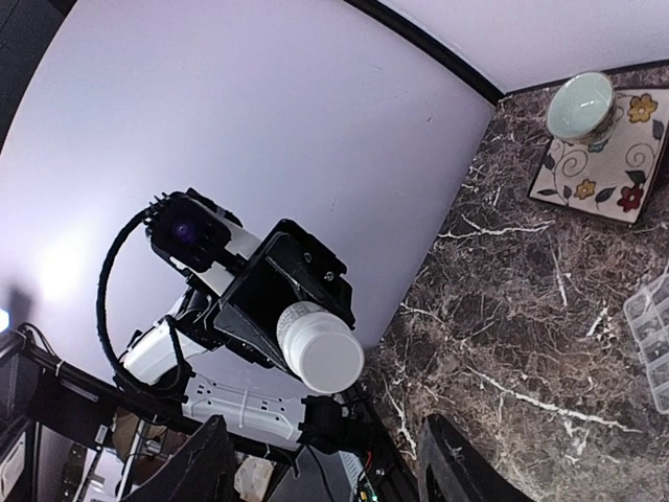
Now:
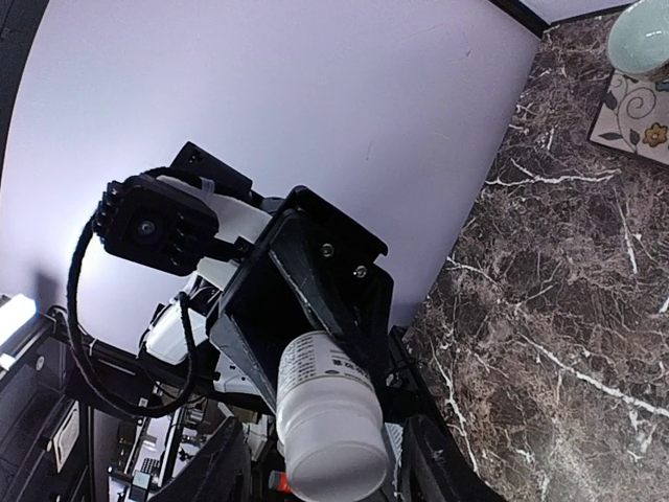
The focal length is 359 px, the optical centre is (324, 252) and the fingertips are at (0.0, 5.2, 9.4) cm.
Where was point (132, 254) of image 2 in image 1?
[169, 248]
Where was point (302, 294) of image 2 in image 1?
[293, 279]
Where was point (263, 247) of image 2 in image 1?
[260, 256]
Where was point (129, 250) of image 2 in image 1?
[168, 244]
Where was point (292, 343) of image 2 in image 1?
[287, 308]
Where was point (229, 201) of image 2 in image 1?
[232, 225]
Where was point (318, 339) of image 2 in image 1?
[308, 303]
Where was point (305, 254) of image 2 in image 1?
[294, 255]
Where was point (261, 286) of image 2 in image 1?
[257, 284]
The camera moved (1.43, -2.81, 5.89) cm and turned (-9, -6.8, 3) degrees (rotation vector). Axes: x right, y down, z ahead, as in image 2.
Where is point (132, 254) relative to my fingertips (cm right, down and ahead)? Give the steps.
Match in image 1: (169, 248)
Lens distortion: too large to triangulate
Depth by eye ≈ 14.3 cm
Right of the camera ≈ -8.5 cm
Down from the camera ≈ 0.1 cm
Offset = (right, down, depth) - fingertips = (-8.5, 0.1, 14.3) - (0.0, 5.2, 9.4) = (-8.5, -5.1, 4.9) cm
If I closed now, would that point be between the fingertips? no
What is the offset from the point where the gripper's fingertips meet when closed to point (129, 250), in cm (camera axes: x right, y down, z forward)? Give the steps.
Match in image 1: (168, 244)
Lens distortion: too large to triangulate
Depth by eye ≈ 14.1 cm
Right of the camera ≈ -8.6 cm
Down from the camera ≈ -0.1 cm
Offset = (right, down, depth) - fingertips = (-8.6, -0.1, 14.1) - (0.0, 5.2, 9.4) = (-8.6, -5.3, 4.7) cm
If I closed now, would that point be between the fingertips? no
